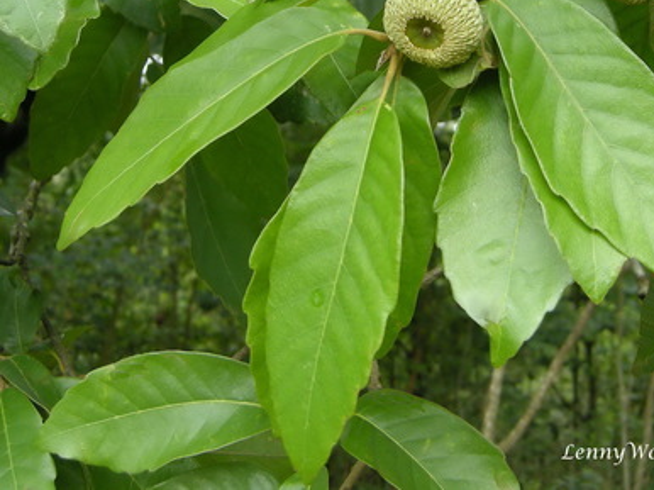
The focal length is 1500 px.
Grasp planning: width of the green leaf at [332, 282]? Answer: Approx. 3.5 cm.
Give me the longest visible dimension of the green leaf at [332, 282]. Answer: Approx. 10.4 cm.
please estimate depth for the scaly acorn cap at [434, 21] Answer: Approx. 43.0 cm.
